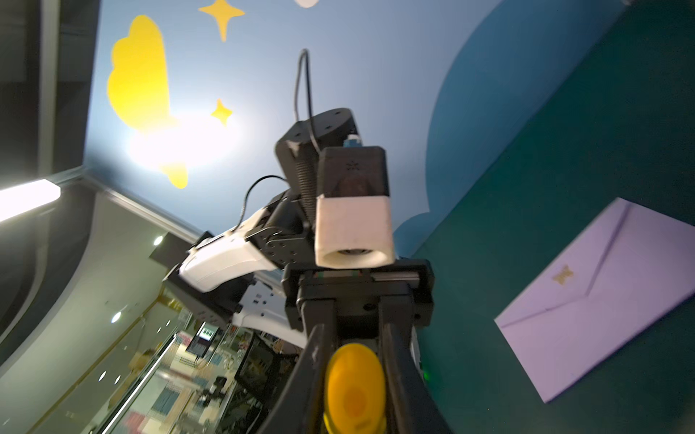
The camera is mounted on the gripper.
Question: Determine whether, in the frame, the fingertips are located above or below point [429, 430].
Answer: above

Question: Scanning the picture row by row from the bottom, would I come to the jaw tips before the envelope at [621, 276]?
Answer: yes

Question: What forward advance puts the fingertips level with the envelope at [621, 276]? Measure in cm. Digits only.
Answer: 14.2

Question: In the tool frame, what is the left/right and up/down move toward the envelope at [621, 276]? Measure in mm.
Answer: right 290 / down 97

